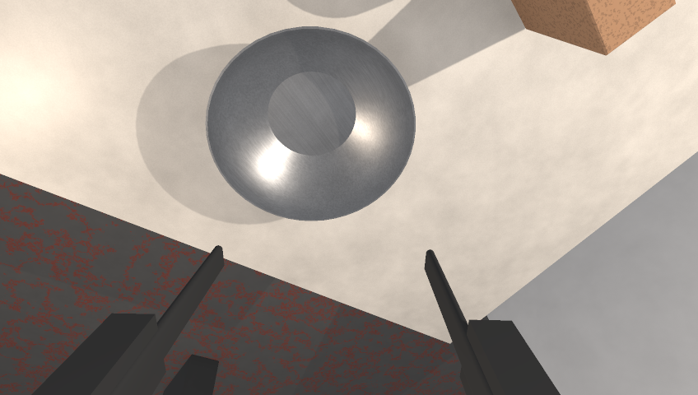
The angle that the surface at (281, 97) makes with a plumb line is 90°.
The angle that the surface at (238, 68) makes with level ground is 58°.
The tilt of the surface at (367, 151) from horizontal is 40°.
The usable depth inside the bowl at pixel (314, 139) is 4.3 cm.
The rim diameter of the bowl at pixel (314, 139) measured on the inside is 14.2 cm.
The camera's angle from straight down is 35°.
